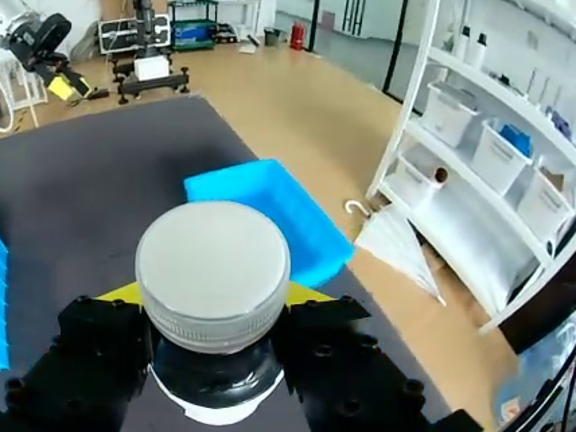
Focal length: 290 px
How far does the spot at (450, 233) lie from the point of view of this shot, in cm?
142.4 centimeters.
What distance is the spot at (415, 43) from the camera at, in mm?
2547 millimeters.
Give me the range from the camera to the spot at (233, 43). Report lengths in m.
3.617 meters.
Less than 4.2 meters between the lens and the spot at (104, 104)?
Yep.
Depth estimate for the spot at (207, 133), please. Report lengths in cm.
63.8 centimeters.
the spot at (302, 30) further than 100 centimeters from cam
Yep.
